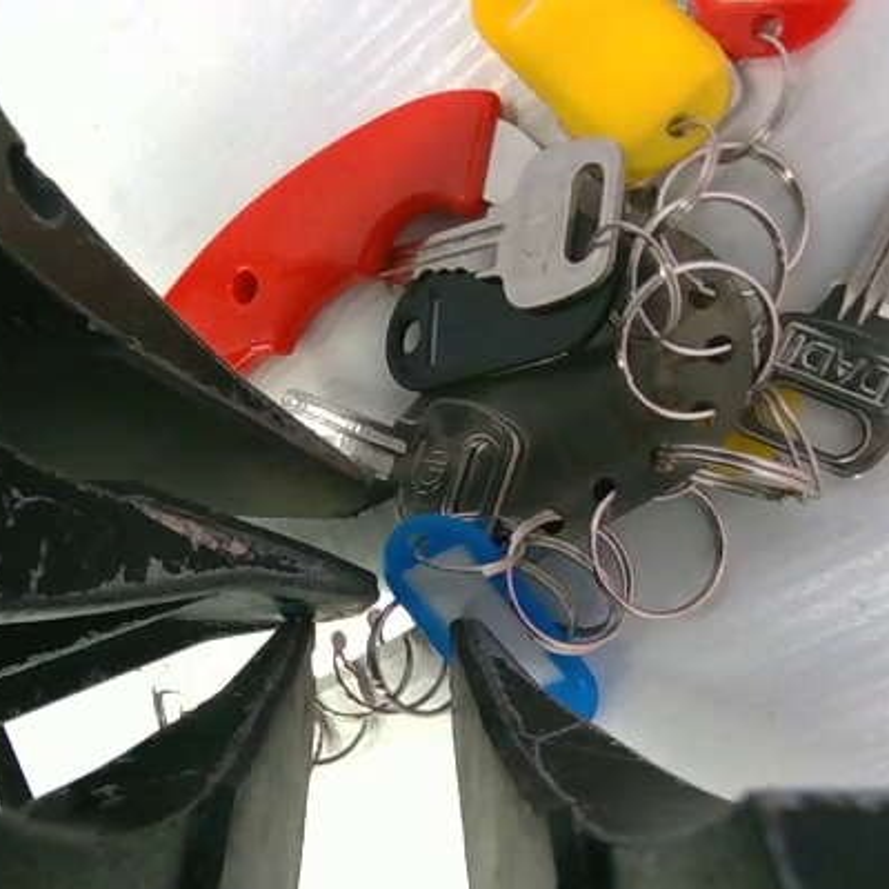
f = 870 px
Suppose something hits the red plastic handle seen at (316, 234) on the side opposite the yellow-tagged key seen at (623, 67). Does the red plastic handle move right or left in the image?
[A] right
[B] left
A
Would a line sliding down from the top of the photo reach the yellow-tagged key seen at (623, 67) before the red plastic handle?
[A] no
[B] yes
B
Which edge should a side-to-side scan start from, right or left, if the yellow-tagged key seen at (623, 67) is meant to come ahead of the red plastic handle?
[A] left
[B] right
B
